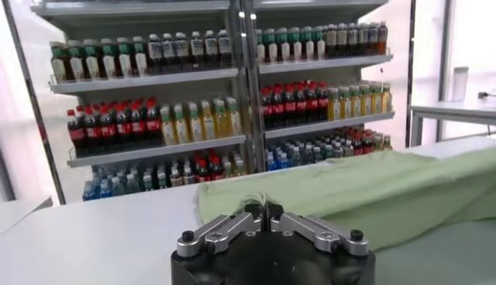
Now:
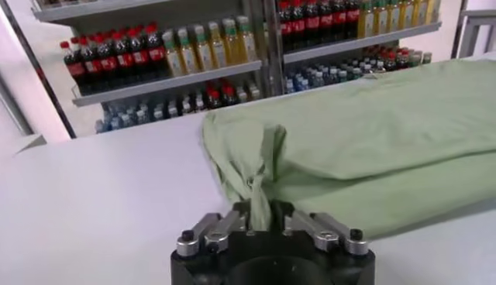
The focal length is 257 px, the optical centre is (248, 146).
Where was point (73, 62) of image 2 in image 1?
[75, 127]
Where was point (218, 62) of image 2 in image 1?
[208, 135]
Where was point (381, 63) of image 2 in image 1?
[349, 142]
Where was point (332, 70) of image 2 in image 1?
[307, 146]
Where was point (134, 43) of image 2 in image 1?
[134, 115]
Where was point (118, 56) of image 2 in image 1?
[118, 125]
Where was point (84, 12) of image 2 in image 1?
[95, 88]
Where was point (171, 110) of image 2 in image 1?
[160, 175]
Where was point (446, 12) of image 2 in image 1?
[397, 104]
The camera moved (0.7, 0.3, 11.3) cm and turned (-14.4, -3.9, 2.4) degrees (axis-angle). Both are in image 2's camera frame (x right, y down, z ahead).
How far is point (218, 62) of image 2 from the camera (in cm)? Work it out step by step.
In image 1: (208, 135)
Lens distortion: small
With the camera's turn undone = (208, 135) rotated by (14.4, 3.9, -2.4) degrees = (223, 70)
Shift in y = 70 - 62 = 8 px, too small to triangulate
Depth by eye ≈ 122.9 cm
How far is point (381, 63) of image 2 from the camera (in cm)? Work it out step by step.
In image 1: (349, 142)
Lens distortion: small
With the camera's turn undone = (349, 142) rotated by (14.4, 3.9, -2.4) degrees = (373, 70)
Shift in x = 373 - 381 = -8 px, too small to triangulate
Depth by eye ≈ 137.9 cm
